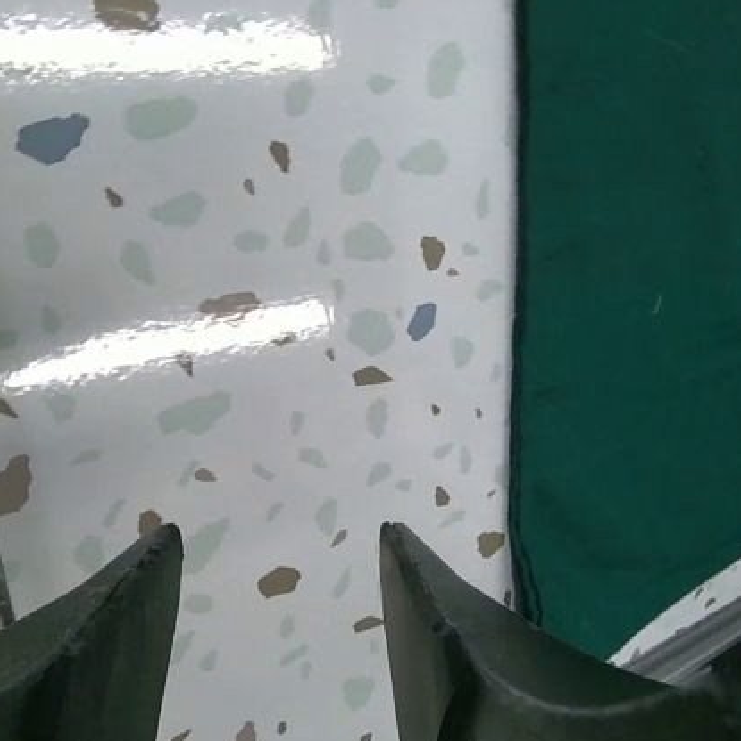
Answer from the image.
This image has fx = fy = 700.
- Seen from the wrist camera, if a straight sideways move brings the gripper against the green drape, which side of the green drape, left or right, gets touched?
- left
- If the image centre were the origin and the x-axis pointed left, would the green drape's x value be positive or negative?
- negative
